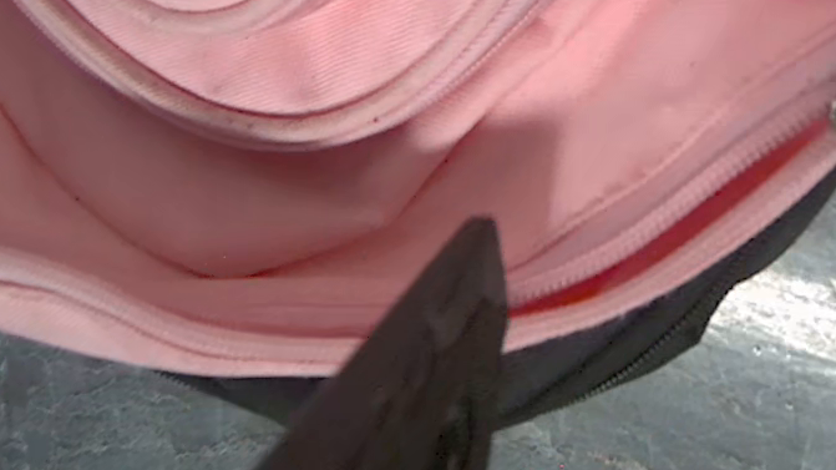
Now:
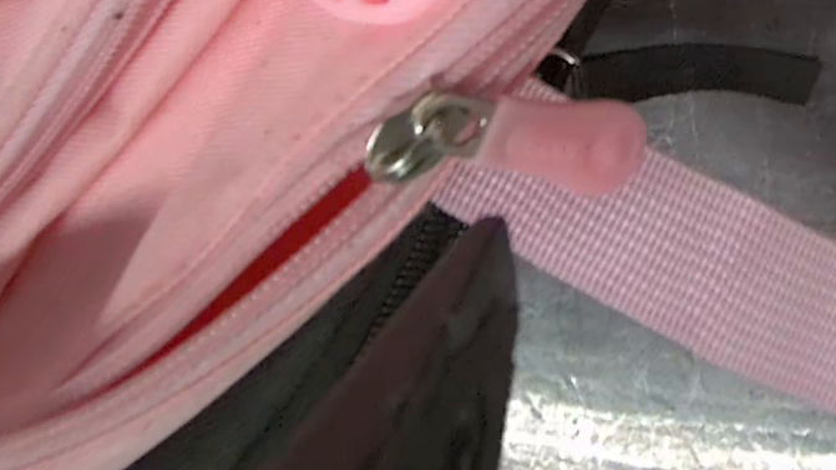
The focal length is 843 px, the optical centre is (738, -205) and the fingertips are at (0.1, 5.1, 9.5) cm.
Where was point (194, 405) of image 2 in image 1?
[658, 289]
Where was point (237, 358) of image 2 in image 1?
[697, 256]
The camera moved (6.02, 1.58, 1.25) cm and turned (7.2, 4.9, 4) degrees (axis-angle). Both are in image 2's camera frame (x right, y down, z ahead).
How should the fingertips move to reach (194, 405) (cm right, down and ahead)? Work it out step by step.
In image 1: (658, 289)
Lens distortion: small
With the camera's turn undone = (658, 289) rotated by (-7.2, -4.9, -4) degrees = (616, 458)
Disparity in x = 616 - 194 = 422 px
Pixels from centre = 616 - 738 = -122 px
Depth = (focal length * move right - pixels from centre * move ahead) / disparity = (843 * 6.02 - (-122) * 1.25) / 422 = (5074.86 - (-152.5)) / 422 = 5227.36 / 422 = 12.4 cm
Right of the camera: about -8.0 cm
Down from the camera: about 8.4 cm
Offset = (right, down, depth) - fingertips = (-8.0, 8.4, 12.4) - (0.1, 5.1, 9.5) = (-8.1, 3.3, 2.9) cm
Would the fingertips close on that exact spot? no
